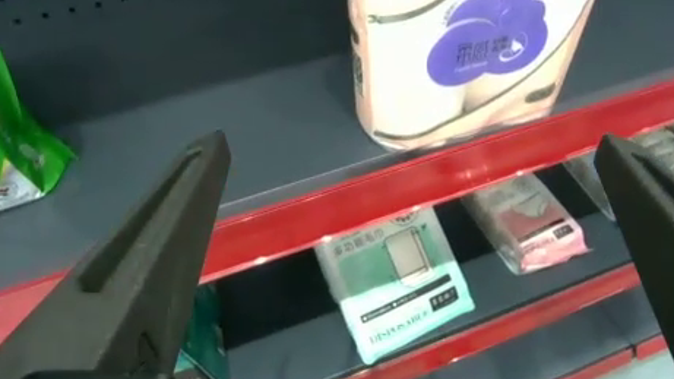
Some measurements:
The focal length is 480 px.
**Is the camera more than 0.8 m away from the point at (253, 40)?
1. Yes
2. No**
2

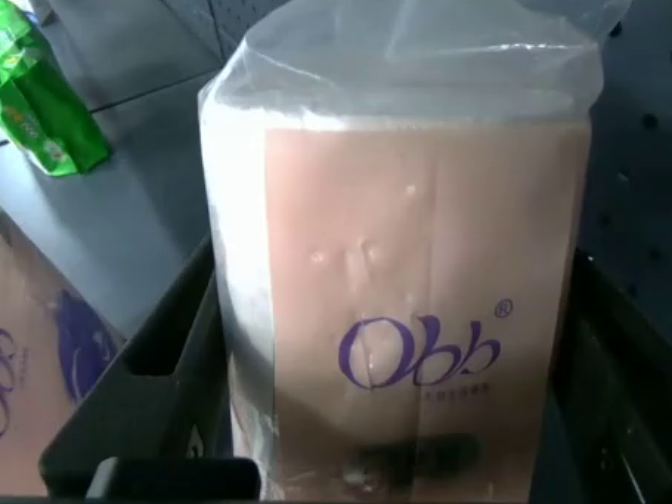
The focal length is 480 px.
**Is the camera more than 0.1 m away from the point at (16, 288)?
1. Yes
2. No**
1

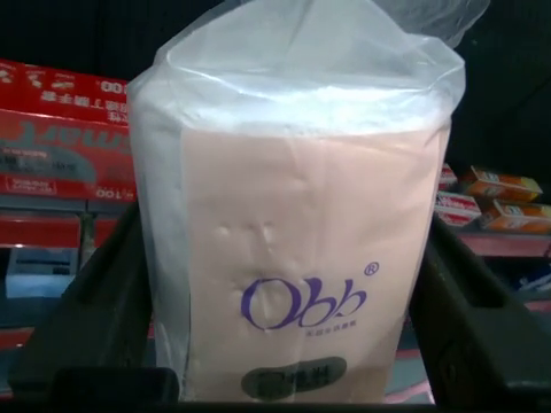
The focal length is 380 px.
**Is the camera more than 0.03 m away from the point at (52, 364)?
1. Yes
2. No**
1

